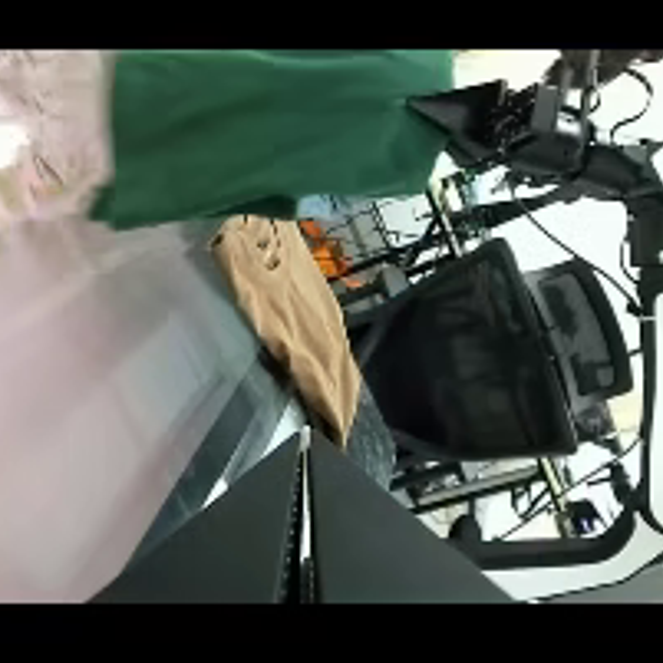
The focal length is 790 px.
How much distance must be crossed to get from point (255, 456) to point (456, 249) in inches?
76.07

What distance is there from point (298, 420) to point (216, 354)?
182 mm

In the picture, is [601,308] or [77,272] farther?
[601,308]

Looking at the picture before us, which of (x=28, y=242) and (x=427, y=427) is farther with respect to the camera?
(x=427, y=427)

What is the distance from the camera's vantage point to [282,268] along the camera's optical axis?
1.042m

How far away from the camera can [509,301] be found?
5.675ft

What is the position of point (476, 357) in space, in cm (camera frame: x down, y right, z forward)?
(6.0, 32.6, 179.8)

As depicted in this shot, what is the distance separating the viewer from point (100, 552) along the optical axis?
58.8 centimetres

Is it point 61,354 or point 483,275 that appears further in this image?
point 483,275

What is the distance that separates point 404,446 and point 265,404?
1.061m

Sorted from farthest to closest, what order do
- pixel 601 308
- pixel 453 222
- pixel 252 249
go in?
pixel 453 222, pixel 601 308, pixel 252 249

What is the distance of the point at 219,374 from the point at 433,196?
192.9 centimetres

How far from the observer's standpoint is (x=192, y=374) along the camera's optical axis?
31.57 inches

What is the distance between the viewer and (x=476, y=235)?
2.763 metres

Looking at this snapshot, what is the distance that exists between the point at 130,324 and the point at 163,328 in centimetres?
5.6

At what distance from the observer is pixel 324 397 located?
103.3 cm

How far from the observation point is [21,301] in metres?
0.597

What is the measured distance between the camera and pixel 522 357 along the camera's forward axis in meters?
1.748

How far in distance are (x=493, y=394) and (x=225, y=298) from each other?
1.016 m

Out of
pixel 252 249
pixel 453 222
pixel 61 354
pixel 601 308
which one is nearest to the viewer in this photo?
pixel 61 354

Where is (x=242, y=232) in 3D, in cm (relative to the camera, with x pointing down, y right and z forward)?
(-12.1, -10.9, 96.4)

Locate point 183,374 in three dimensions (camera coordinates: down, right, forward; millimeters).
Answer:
(43, -148, 784)

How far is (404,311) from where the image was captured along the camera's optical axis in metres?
1.850
